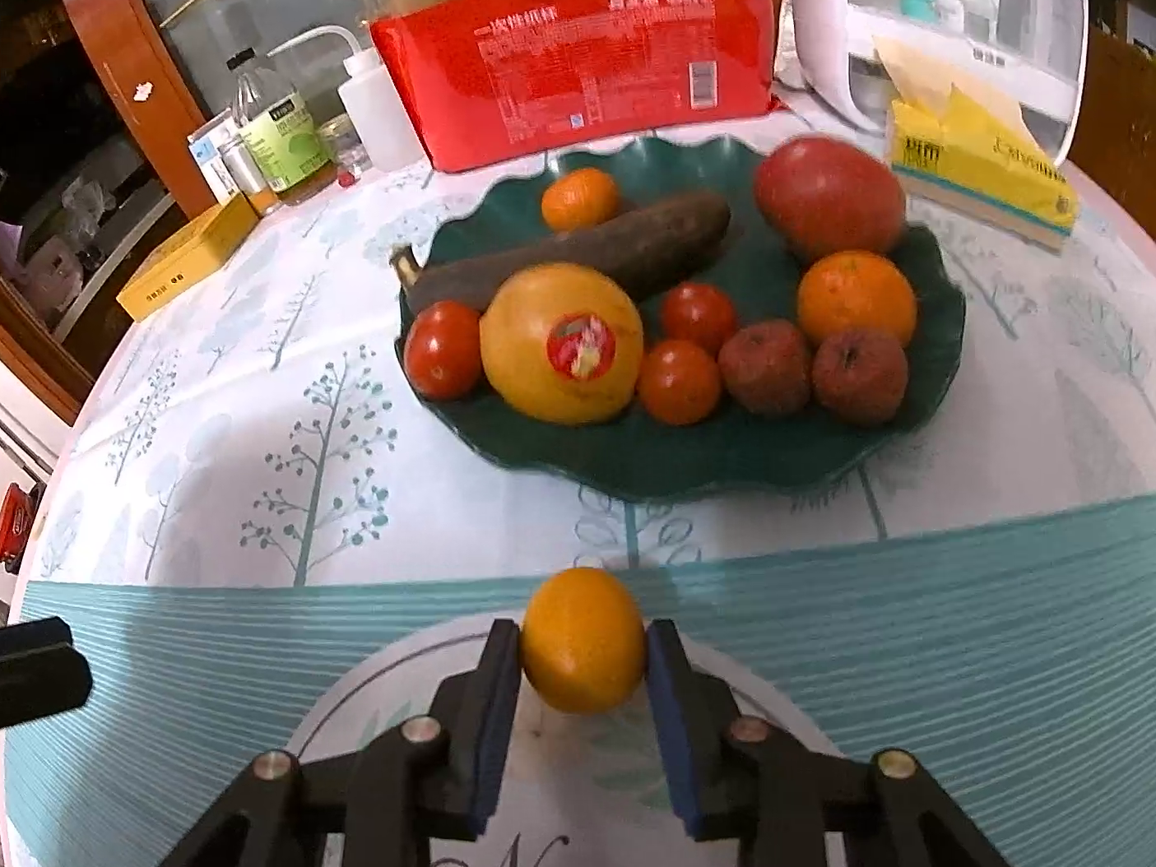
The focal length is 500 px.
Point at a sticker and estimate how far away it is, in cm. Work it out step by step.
Pixel: (582, 343)
Edge pixels: (548, 338), (614, 354)
Apparent span = √((614 - 548)² + (354 - 338)²) = 68 px
Real span ≈ 2.0 cm
Depth = focal length × real span / apparent span = 500 × 2.0 / 68 = 14.7 cm
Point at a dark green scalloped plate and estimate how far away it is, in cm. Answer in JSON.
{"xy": [632, 458], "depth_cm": 15.3}
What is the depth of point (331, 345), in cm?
24.3
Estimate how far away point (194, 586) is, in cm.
18.5
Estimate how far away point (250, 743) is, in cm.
14.4
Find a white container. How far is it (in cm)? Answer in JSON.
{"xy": [372, 101], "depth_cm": 30.9}
